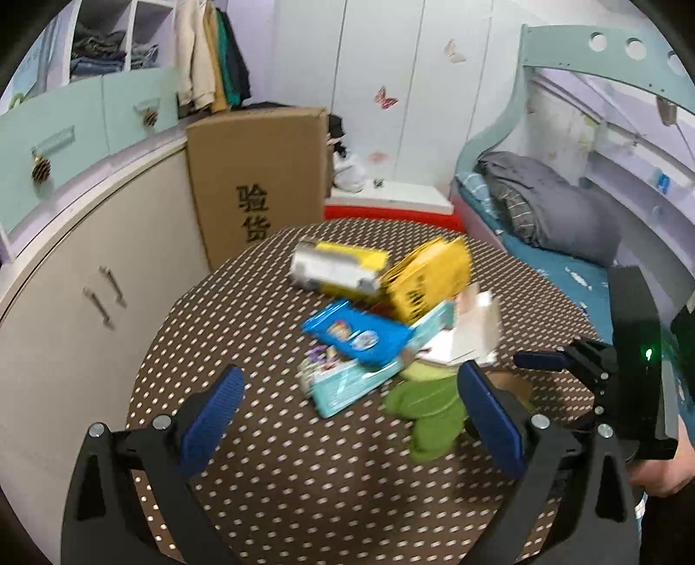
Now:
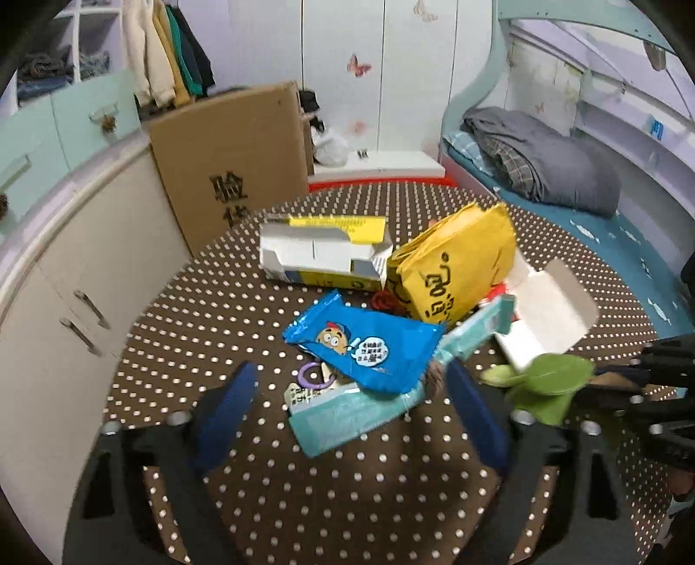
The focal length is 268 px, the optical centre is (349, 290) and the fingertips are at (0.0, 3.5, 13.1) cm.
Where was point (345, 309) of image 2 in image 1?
[351, 312]
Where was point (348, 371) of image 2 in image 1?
[348, 353]
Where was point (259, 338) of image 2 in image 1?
[282, 328]
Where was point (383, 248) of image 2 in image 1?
[382, 273]
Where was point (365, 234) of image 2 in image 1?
[372, 261]
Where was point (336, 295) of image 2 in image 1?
[346, 302]
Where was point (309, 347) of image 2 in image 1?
[321, 336]
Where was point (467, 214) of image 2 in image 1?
[436, 246]
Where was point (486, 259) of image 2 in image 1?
[449, 278]
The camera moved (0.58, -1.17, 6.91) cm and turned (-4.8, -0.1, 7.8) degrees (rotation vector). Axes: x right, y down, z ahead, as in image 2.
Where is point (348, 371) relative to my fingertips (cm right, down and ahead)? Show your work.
In image 1: (348, 353)
Lens distortion: small
Without the rotation = (348, 353) rotated by (4.8, 0.1, -7.8) degrees = (355, 329)
Parallax in y = 329 - 371 = -42 px
Pixels from centre = 329 - 290 = 39 px
Depth = (focal length × move down - pixels from centre × move ahead) / parallax = (268 × (-1.17) - 39 × 6.91) / (-42) = (-313.56 - 269.49) / (-42) = -583.05 / (-42) = 13.9 cm
Right of the camera ≈ 0.0 cm
Down from the camera ≈ 4.4 cm
From the fingertips = (right, down, depth) - fingertips = (0.0, 4.4, 13.9) - (0.0, 3.5, 13.1) = (0.0, 0.9, 0.8) cm
Would closing now pinch that exact spot? maybe
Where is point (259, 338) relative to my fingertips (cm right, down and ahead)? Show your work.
In image 1: (282, 328)
Lens distortion: too large to triangulate
Depth by eye ≈ 17.9 cm
Right of the camera ≈ -6.3 cm
Down from the camera ≈ 3.4 cm
From the fingertips = (right, down, depth) - fingertips = (-6.3, 3.4, 17.9) - (0.0, 3.5, 13.1) = (-6.3, -0.1, 4.8) cm
Would closing now pinch that exact spot? no
